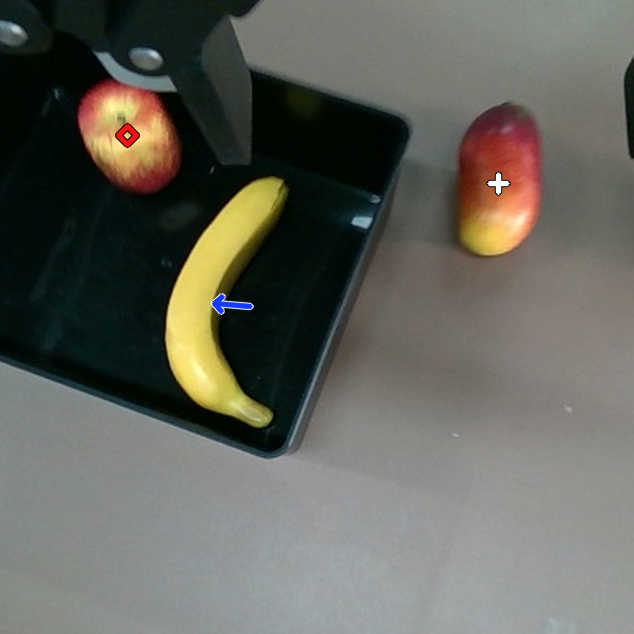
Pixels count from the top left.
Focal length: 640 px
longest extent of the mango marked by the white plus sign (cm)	11.3
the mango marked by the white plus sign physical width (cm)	6.3
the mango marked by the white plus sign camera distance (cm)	46.8
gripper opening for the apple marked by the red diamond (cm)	6.4
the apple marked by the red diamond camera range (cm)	45.2
